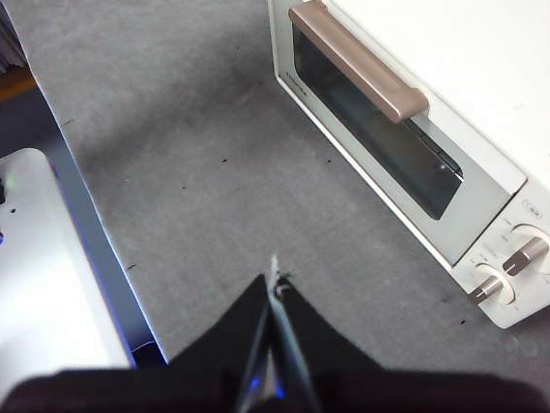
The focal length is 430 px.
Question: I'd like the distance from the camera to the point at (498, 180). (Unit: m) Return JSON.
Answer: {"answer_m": 0.280}

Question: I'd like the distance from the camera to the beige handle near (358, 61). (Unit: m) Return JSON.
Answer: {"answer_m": 0.311}

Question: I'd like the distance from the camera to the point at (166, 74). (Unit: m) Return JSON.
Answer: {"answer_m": 0.575}

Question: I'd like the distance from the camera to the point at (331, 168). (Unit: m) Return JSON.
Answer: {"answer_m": 0.495}

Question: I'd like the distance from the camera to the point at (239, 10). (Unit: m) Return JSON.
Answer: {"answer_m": 0.622}

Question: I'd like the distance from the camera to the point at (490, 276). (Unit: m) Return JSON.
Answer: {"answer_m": 0.339}

